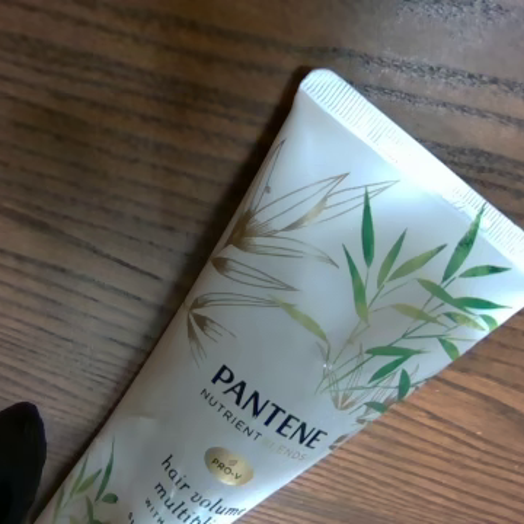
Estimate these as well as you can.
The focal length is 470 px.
the white Pantene tube lateral side:
right
camera range to the white Pantene tube (millimeters):
109
